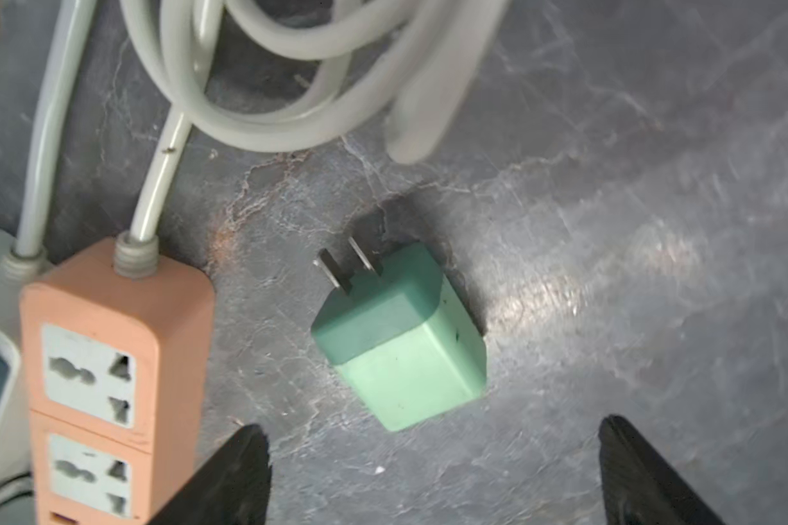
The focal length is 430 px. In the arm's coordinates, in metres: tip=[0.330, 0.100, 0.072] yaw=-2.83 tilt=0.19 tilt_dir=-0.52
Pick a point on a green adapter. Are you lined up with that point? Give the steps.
Green adapter: pixel (394, 332)
Going straight down, the gripper lands at: (448, 355)
Offset right in the picture ≈ -0.017 m
Offset up in the picture ≈ 0.006 m
Picture right, in the arm's axes = (cos(yaw), sin(yaw)) = (cos(-2.83), sin(-2.83)) = (-0.952, -0.307)
Picture up, in the arm's axes = (-sin(yaw), cos(yaw)) = (0.307, -0.952)
Move = offset right × picture right + offset up × picture up = -0.017 × (-0.952, -0.307) + 0.006 × (0.307, -0.952) = (0.018, 0.000) m
Target = tip + move = (0.330, 0.100) + (0.018, 0.000) = (0.348, 0.100) m
Length of the move = √(0.018² + 0.000²) = 0.018 m
Lined up (within 0.02 m)? 0.018 < 0.02, so yes
